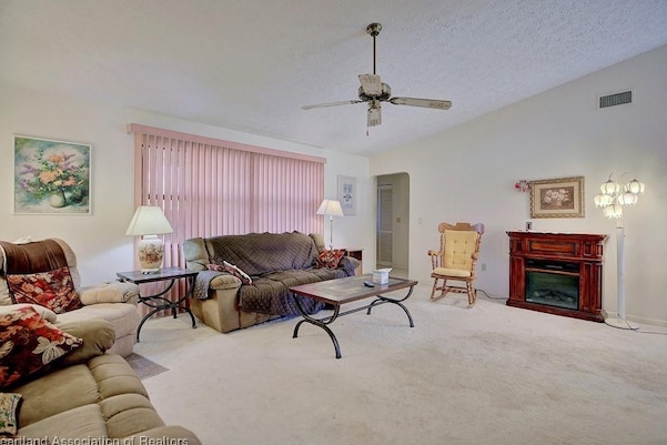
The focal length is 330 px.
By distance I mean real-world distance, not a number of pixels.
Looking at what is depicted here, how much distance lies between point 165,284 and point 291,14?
3173 millimetres

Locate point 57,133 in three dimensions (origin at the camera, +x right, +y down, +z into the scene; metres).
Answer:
(-2.71, -0.87, 3.30)

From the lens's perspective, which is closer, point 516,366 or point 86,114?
point 516,366

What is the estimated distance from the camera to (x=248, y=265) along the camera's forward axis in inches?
165

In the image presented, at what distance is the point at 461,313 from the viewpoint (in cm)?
405

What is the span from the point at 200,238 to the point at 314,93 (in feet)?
7.23

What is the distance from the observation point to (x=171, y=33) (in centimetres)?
260

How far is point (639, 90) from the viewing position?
12.1 ft

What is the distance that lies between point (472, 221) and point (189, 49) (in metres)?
4.41

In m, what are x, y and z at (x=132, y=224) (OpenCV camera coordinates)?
(-2.01, 0.02, 3.37)

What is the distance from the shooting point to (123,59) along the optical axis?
9.36 feet

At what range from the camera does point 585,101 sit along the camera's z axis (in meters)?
4.06

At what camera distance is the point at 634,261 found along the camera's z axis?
375 cm

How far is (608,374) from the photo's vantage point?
2.44m

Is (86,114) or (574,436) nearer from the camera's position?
(574,436)

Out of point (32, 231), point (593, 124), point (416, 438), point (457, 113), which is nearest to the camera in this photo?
point (416, 438)

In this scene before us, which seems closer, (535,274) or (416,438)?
(416,438)

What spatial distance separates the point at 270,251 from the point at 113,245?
1737 mm

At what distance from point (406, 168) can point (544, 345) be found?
148 inches

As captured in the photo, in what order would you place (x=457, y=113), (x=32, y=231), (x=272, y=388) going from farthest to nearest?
(x=457, y=113), (x=32, y=231), (x=272, y=388)

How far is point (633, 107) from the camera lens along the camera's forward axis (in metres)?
3.73

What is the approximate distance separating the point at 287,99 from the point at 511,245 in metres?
3.47

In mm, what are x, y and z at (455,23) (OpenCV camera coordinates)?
(1083, -1762, 2878)
